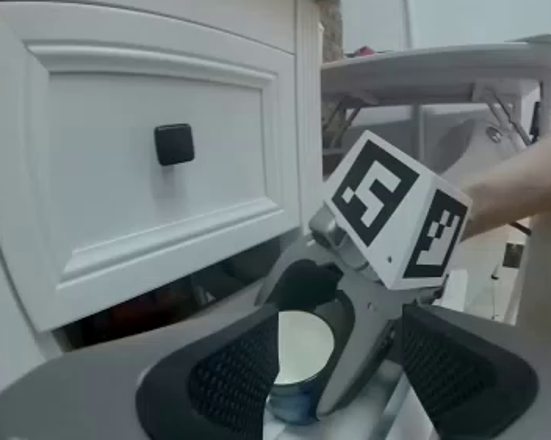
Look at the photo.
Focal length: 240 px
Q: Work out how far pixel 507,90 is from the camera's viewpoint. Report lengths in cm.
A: 35.5 cm
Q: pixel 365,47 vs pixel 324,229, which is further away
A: pixel 365,47
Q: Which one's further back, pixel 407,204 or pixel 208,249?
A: pixel 208,249
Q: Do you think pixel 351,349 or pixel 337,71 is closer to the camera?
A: pixel 351,349
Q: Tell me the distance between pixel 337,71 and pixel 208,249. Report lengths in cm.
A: 51.1 cm
